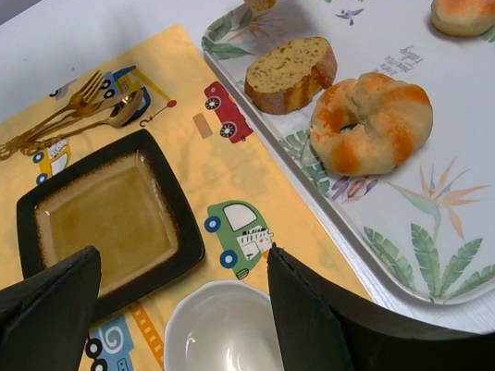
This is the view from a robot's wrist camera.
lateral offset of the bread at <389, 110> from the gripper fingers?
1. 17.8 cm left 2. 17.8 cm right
2

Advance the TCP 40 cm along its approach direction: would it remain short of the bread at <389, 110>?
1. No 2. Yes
1

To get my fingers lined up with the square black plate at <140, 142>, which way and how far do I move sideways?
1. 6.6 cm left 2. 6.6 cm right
1

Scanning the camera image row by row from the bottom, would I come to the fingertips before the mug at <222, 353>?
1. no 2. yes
1

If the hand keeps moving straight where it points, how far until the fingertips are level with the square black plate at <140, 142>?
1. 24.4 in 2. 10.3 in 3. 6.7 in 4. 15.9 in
2

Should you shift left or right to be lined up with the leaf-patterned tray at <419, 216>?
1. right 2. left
1

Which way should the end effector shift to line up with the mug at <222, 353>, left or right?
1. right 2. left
1

